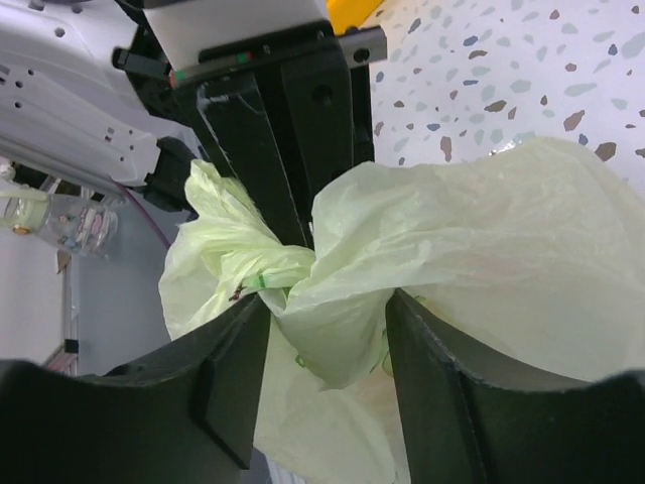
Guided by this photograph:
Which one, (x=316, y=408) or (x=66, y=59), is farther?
(x=66, y=59)

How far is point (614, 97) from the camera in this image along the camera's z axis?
327 millimetres

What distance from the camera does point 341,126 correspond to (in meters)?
0.143

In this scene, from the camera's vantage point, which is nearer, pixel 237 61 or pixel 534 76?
pixel 237 61

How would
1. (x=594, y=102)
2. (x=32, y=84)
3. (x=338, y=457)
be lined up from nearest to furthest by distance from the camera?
(x=338, y=457)
(x=594, y=102)
(x=32, y=84)

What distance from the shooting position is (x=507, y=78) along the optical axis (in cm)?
39.1

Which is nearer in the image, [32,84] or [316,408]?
[316,408]

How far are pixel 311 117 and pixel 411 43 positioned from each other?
414 mm

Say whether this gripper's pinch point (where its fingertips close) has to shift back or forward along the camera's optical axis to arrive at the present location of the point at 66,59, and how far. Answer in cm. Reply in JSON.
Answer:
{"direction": "forward", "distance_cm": 10.7}

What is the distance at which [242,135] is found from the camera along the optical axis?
0.139 meters

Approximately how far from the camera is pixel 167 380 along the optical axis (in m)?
0.063

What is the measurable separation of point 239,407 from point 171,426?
4.9 cm

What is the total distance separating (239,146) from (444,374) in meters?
0.104

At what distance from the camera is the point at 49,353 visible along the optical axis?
32.22 inches

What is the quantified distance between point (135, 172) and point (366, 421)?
16.95 inches

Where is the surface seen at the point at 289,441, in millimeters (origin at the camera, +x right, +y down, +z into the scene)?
(-17, 78, 160)

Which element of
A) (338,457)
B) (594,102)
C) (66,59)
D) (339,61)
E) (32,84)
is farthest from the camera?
(32,84)

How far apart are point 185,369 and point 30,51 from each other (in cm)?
29.6

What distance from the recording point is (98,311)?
0.793 metres

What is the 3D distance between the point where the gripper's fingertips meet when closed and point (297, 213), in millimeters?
36

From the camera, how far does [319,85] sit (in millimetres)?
133

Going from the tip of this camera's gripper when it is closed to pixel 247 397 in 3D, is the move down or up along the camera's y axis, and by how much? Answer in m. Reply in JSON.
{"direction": "down", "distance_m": 0.027}

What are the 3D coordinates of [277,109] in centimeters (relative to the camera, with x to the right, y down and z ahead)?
(-1.9, -5.0, 14.2)

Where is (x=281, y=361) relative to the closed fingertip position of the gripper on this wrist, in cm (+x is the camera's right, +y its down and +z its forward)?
(-1.8, 2.8, 1.0)

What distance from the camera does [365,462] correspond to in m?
0.162

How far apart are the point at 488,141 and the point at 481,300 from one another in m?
0.289

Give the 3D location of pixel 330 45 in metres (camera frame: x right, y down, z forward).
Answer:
(0.000, -0.068, 0.133)
